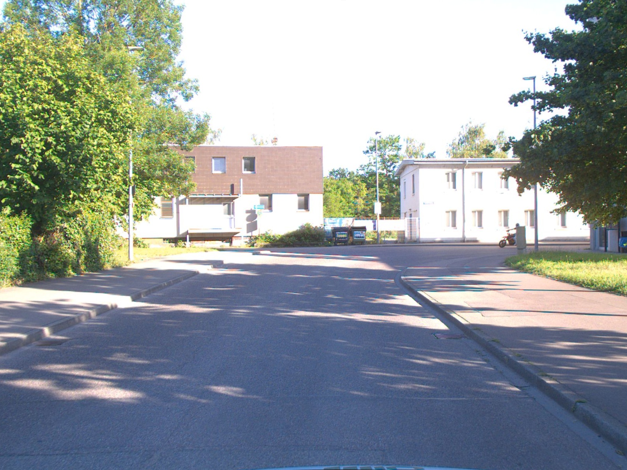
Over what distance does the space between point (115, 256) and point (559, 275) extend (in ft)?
51.8

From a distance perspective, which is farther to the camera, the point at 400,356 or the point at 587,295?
the point at 587,295

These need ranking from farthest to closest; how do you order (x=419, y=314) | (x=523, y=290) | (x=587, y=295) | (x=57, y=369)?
(x=523, y=290) → (x=587, y=295) → (x=419, y=314) → (x=57, y=369)

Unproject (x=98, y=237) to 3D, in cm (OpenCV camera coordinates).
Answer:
(-766, 10, 2300)

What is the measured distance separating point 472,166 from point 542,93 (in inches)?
1567

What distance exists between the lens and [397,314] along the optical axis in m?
11.3

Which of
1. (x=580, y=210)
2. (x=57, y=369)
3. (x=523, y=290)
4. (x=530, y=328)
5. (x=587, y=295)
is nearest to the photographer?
(x=57, y=369)

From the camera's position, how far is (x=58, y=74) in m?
18.5

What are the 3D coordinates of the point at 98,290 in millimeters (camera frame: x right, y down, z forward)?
(-5136, 1259, 15423)

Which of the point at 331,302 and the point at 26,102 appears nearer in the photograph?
the point at 331,302

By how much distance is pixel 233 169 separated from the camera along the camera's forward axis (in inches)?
1963

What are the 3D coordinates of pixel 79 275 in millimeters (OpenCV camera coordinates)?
(-7189, 1179, 19793)

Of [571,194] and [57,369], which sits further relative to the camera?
[571,194]

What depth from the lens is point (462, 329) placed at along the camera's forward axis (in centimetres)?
975

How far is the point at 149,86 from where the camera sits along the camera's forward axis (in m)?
29.9

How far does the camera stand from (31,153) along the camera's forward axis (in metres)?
17.5

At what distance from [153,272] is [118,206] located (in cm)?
703

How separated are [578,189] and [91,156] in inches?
506

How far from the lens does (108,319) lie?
11625mm

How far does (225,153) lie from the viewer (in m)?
49.8

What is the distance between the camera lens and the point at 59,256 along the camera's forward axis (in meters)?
19.3

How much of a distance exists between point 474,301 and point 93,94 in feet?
43.7

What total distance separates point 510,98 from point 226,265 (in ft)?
47.4
